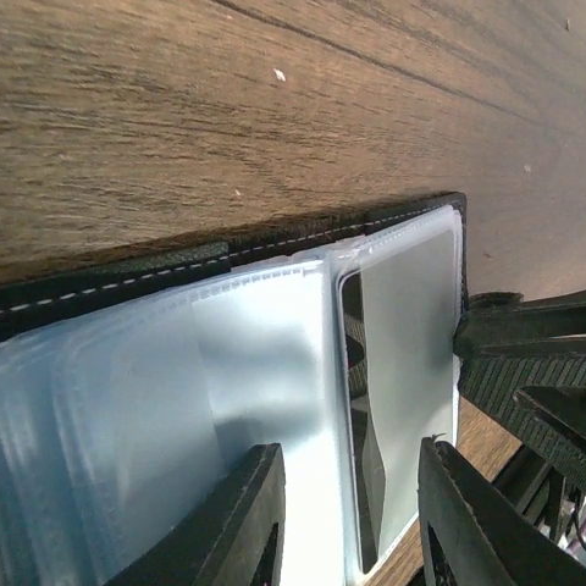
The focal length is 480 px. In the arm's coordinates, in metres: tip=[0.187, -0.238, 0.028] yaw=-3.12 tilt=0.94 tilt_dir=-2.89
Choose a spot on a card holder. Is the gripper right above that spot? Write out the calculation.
Card holder: pixel (115, 396)
Going straight down, the gripper lands at: (303, 449)
Error right in the image ≈ -0.038 m
Error up in the image ≈ 0.027 m
Image right, in the arm's axes = (cos(yaw), sin(yaw)) = (cos(-3.12), sin(-3.12)) = (-1.000, -0.022)
Image up, in the arm's axes = (-sin(yaw), cos(yaw)) = (0.022, -1.000)
Move = error right × image right + error up × image up = -0.038 × (-1.000, -0.022) + 0.027 × (0.022, -1.000) = (0.039, -0.026) m
Goal = tip + move = (0.187, -0.238) + (0.039, -0.026) = (0.226, -0.264) m
Distance to move = √(0.039² + (-0.026)²) = 0.047 m
Lined up (within 0.02 m)? 0.047 ≥ 0.02, so no
